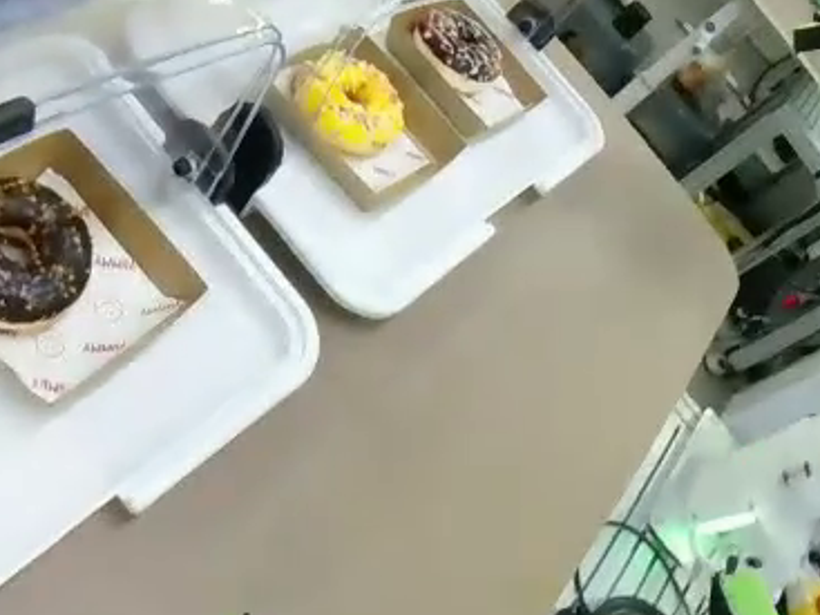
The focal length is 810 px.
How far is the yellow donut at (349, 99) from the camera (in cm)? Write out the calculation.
True span ≈ 8.6 cm
Opposite edges: (318, 60), (384, 146)
Apparent span = sqrt((384 - 318)^2 + (146 - 60)^2) = 108 px
Depth = focal length * true span / apparent span = 810 * 8.6 / 108 = 64.5 cm
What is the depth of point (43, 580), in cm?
38.8
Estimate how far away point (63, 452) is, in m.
0.416
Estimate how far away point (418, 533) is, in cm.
53.6
